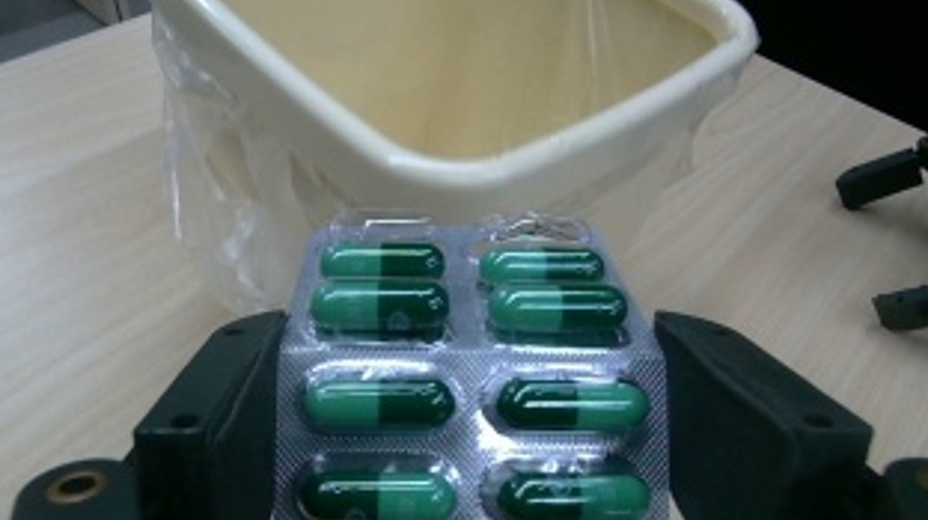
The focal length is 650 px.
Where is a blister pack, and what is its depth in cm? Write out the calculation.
Position in the image: (474, 441)
Edge pixels: (278, 439), (664, 439)
Apparent size = 664 − 278 = 386 px
Actual size ≈ 5.2 cm
Distance from the camera = focal length × actual size / apparent size = 650 × 5.2 / 386 = 8.8 cm
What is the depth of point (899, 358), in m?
0.325
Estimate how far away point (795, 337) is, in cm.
32.7
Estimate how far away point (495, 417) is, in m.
0.085
